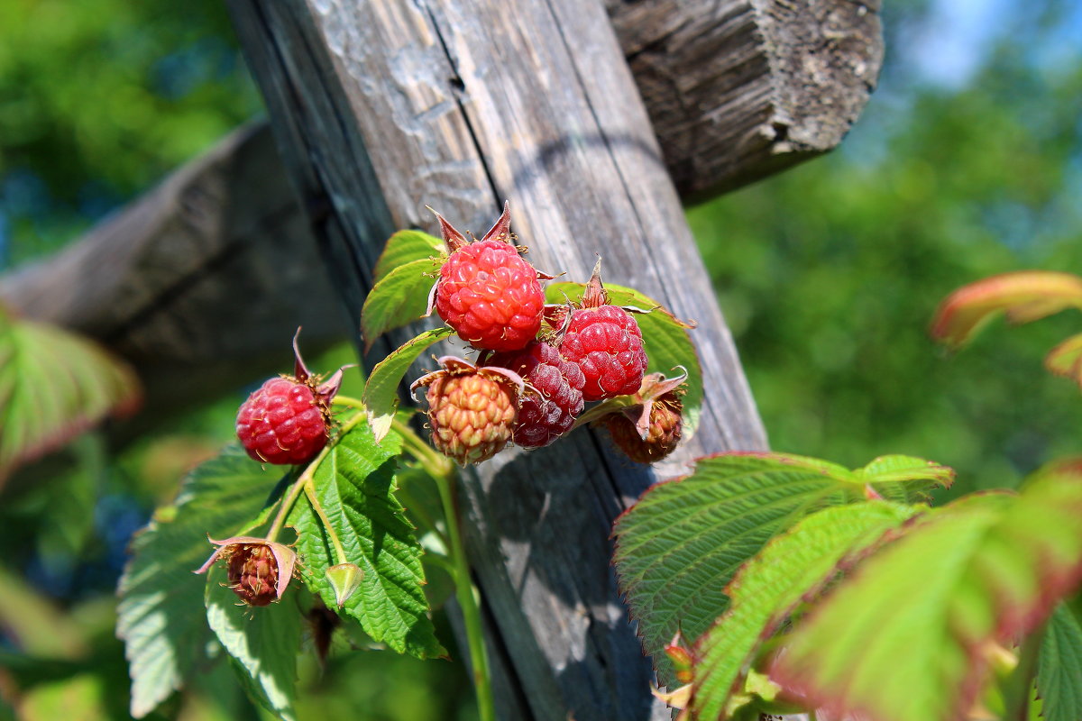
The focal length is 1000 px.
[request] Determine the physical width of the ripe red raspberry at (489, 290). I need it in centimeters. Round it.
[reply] 2cm
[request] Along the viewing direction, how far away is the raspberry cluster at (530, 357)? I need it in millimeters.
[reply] 168mm
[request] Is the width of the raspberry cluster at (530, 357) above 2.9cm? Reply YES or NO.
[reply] YES
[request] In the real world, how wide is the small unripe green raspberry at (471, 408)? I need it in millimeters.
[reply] 16mm
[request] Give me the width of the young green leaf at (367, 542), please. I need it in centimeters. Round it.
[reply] 2cm
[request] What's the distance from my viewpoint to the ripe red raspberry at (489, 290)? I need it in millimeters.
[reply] 162mm
